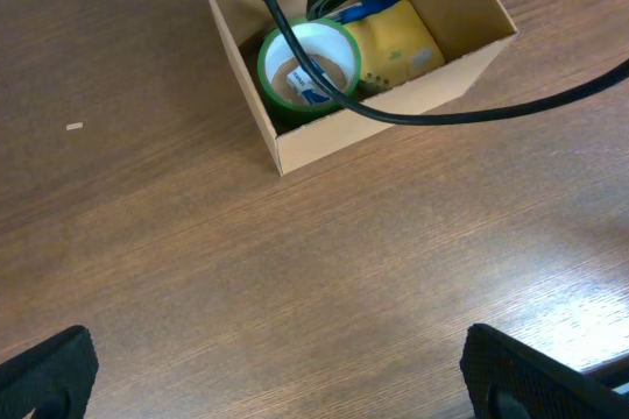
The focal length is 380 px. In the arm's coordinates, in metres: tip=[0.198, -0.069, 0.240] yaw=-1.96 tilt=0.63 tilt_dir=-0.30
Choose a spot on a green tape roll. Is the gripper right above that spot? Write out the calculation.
Green tape roll: pixel (325, 38)
Where the gripper would land: (300, 295)
Gap right in the image: about 0.023 m
Gap up in the image: about 0.230 m
Image right, in the arm's axes = (cos(yaw), sin(yaw)) = (cos(-1.96), sin(-1.96)) = (-0.379, -0.925)
Image up, in the arm's axes = (-sin(yaw), cos(yaw)) = (0.925, -0.379)
Move = gap right * image right + gap up * image up = 0.023 * (-0.379, -0.925) + 0.230 * (0.925, -0.379) = (0.204, -0.108) m
Goal = tip + move = (0.198, -0.069) + (0.204, -0.108) = (0.402, -0.177) m
Distance to move = sqrt(0.204^2 + (-0.108)^2) = 0.231 m
Lined up (within 0.02 m)? 0.231 >= 0.02, so no
